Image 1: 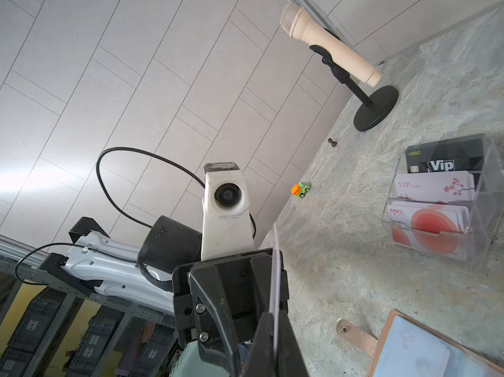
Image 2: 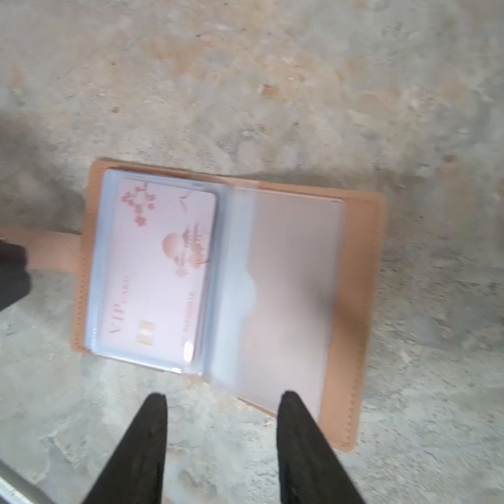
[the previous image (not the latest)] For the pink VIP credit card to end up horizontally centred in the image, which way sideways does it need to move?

left

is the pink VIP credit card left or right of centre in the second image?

left

